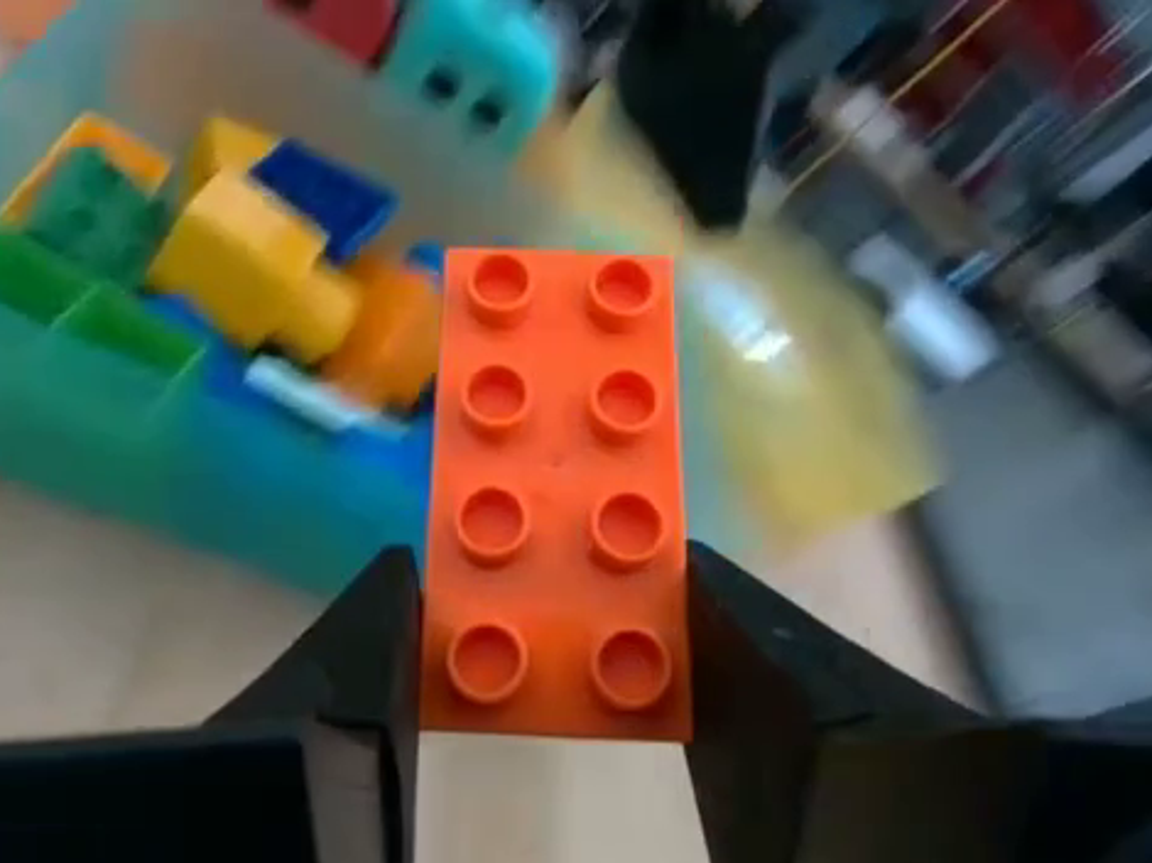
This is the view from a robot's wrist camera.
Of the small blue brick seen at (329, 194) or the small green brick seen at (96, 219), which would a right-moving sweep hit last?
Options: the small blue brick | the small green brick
the small blue brick

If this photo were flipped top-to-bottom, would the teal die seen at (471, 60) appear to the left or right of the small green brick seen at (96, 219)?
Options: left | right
right

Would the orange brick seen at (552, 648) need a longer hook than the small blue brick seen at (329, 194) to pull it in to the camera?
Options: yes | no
no

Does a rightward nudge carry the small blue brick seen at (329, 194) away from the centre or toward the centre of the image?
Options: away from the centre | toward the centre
toward the centre

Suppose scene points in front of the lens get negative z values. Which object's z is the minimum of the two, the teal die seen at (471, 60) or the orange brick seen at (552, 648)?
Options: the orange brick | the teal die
the teal die

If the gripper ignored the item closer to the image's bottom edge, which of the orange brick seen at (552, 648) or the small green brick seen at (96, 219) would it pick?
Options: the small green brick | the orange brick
the small green brick

